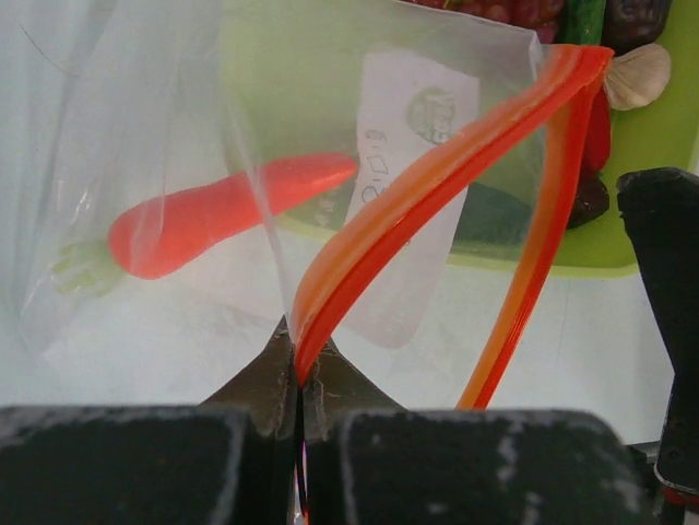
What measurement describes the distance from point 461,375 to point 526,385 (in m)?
0.08

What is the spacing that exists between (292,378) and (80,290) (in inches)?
10.32

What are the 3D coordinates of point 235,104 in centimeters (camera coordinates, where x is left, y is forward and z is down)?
(7.9, 31.6, -10.8)

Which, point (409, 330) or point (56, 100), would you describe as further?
point (409, 330)

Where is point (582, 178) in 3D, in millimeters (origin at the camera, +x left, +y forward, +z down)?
(-192, 407, -69)

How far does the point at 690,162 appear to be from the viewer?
0.38 meters

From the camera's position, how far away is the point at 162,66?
0.30m

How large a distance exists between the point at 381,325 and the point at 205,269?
0.14m

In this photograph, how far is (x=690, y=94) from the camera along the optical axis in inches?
14.93

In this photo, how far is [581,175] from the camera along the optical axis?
1.345 feet

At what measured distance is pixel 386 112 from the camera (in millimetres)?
334

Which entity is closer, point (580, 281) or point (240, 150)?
point (240, 150)

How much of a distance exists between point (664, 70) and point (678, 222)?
12.92 inches

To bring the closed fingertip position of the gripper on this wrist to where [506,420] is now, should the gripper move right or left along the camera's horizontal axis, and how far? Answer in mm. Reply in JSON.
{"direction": "right", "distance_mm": 26}

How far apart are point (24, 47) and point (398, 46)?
240 mm

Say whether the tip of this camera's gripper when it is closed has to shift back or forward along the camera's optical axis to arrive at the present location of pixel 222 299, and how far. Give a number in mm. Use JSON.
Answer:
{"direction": "forward", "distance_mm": 184}

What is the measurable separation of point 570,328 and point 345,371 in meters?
0.42

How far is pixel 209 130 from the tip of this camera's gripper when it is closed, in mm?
214

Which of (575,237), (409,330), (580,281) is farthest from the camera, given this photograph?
(580,281)

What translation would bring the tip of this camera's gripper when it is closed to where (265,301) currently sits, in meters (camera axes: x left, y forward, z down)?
(0.047, 0.196, 0.009)

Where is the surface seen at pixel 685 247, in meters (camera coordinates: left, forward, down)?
(-0.086, 0.128, -0.004)

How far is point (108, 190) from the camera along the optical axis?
0.964 ft

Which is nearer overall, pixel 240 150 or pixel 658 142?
pixel 240 150

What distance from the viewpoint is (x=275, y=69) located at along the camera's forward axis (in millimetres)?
319

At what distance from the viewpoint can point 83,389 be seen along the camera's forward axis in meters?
0.30

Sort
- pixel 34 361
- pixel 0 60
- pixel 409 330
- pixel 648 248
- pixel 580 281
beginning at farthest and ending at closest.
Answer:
pixel 580 281 → pixel 409 330 → pixel 34 361 → pixel 0 60 → pixel 648 248

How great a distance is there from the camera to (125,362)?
1.025ft
